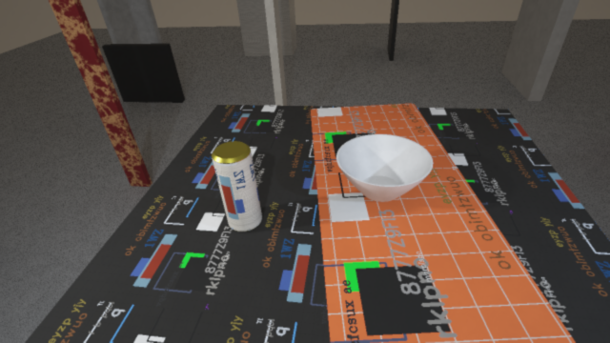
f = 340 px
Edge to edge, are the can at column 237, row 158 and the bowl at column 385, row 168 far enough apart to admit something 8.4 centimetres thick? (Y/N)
Y.
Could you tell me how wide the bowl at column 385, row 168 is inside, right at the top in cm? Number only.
14.6
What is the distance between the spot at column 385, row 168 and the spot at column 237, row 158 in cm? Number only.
28.5
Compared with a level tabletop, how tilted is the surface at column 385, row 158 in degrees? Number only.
55
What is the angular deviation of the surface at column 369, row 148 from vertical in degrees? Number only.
31
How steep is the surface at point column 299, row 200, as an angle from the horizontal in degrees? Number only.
0
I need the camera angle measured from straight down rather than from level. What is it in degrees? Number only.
54
